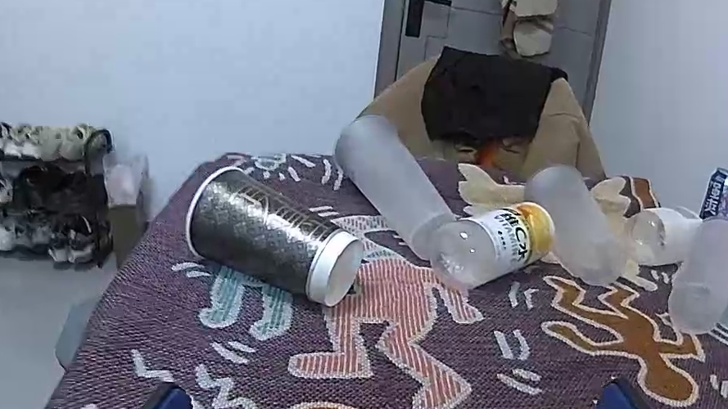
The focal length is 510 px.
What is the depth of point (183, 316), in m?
0.36
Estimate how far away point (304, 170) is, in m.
0.63
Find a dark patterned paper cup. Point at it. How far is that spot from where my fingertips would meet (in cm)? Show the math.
Where the fingertips would meet: pixel (391, 375), depth ~ 13.1 cm
Dark patterned paper cup: pixel (243, 224), depth ~ 39.7 cm
Ahead = object depth - fingertip depth = 39.7 - 13.1 = 26.6 cm
Right of the fingertips ~ -12.0 cm
Down from the fingertips ~ -5.1 cm
Straight-line distance = sqrt(ahead**2 + right**2 + down**2) = sqrt(26.6**2 + (-12.0)**2 + (-5.1)**2) = 29.6 cm
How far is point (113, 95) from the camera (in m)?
1.68
